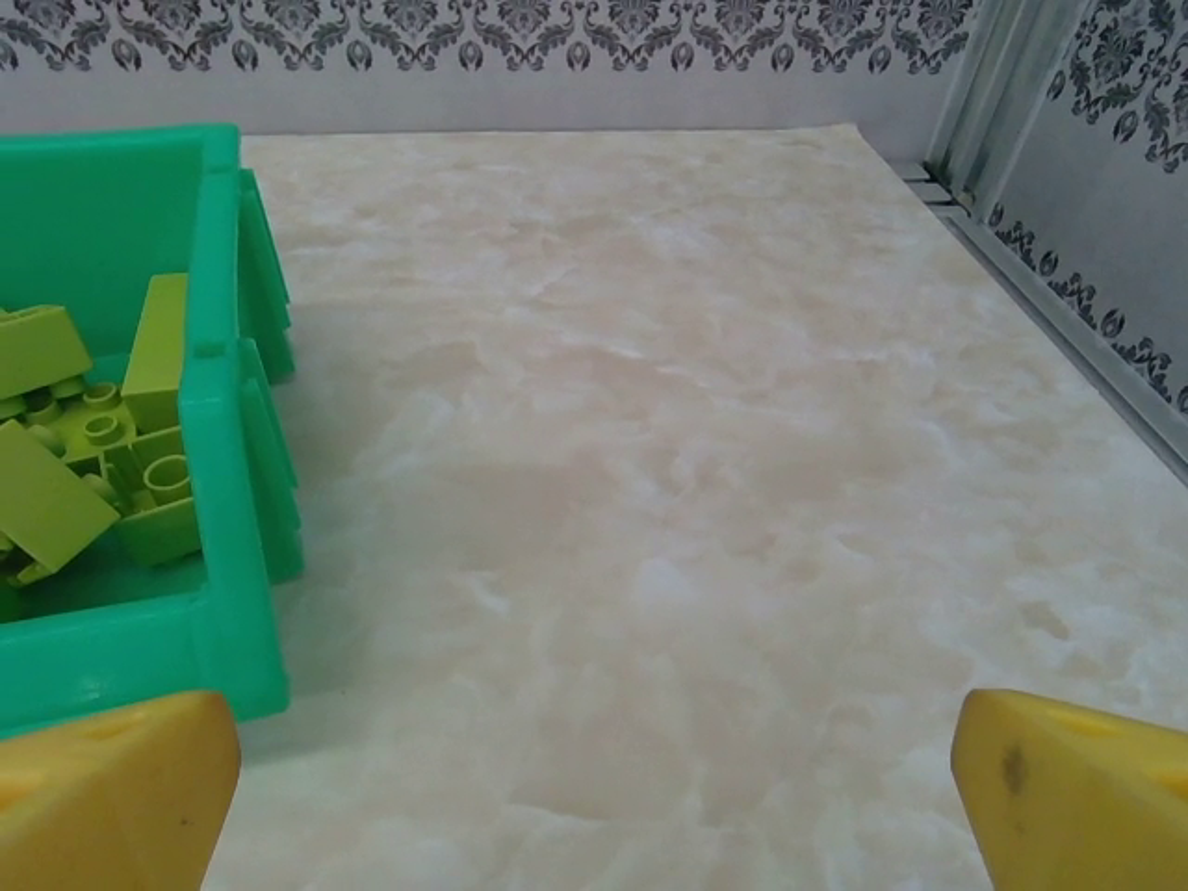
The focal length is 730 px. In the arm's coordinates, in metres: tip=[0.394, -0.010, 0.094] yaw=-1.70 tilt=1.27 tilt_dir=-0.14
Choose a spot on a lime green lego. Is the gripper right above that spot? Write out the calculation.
Lime green lego: pixel (158, 351)
Where the gripper would land: below the picture
Offset right in the picture ≈ -0.130 m
Offset up in the picture ≈ 0.137 m
Picture right, in the arm's axes = (cos(yaw), sin(yaw)) = (cos(-1.70), sin(-1.70)) = (-0.129, -0.992)
Picture up, in the arm's axes = (-sin(yaw), cos(yaw)) = (0.992, -0.129)
Move = offset right × picture right + offset up × picture up = -0.130 × (-0.129, -0.992) + 0.137 × (0.992, -0.129) = (0.153, 0.111) m
New position = tip + move = (0.394, -0.010) + (0.153, 0.111) = (0.547, 0.101) m
Length of the move = √(0.153² + 0.111²) = 0.189 m
Lined up (within 0.02 m)? 0.189 ≥ 0.02, so no
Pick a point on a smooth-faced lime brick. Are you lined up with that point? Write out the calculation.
Smooth-faced lime brick: pixel (43, 353)
Where the gripper would land: below the picture
Offset right in the picture ≈ -0.154 m
Offset up in the picture ≈ 0.124 m
Picture right, in the arm's axes = (cos(yaw), sin(yaw)) = (cos(-1.70), sin(-1.70)) = (-0.129, -0.992)
Picture up, in the arm's axes = (-sin(yaw), cos(yaw)) = (0.992, -0.129)
Move = offset right × picture right + offset up × picture up = -0.154 × (-0.129, -0.992) + 0.124 × (0.992, -0.129) = (0.143, 0.137) m
New position = tip + move = (0.394, -0.010) + (0.143, 0.137) = (0.537, 0.127) m
Length of the move = √(0.143² + 0.137²) = 0.198 m
Lined up (within 0.02 m)? 0.198 ≥ 0.02, so no
